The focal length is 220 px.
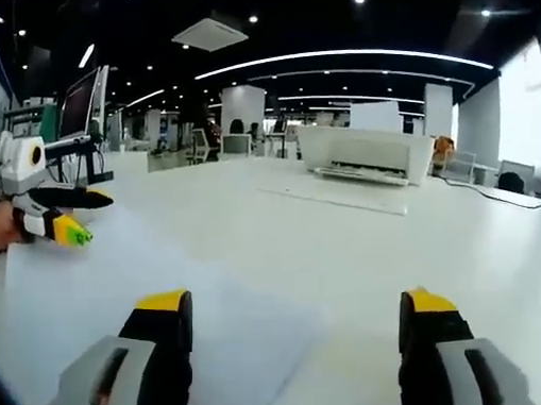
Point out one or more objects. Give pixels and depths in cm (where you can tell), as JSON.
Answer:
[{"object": "monitor", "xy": [80, 105]}, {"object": "white printer", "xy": [364, 153], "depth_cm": 62.5}]

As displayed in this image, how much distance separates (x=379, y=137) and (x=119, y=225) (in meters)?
0.64

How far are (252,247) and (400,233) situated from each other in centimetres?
18.7

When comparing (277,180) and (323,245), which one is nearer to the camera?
(323,245)

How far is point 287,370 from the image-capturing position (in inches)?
3.72

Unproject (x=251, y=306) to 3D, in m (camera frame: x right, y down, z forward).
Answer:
(-0.015, 0.074, 0.147)

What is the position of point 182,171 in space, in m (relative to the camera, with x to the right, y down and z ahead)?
(-0.290, -0.097, 0.689)

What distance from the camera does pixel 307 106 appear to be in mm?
5149

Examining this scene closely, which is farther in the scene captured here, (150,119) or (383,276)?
(150,119)

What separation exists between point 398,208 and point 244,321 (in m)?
0.33

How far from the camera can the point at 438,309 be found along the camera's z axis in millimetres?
65

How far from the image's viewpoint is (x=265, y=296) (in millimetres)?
158

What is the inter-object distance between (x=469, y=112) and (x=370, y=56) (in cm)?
305.1

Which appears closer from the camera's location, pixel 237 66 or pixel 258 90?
pixel 237 66

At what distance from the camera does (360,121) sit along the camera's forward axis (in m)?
0.83

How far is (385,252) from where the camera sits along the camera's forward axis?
21.2 centimetres

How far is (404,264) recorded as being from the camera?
7.33 inches

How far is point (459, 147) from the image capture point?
4237 mm
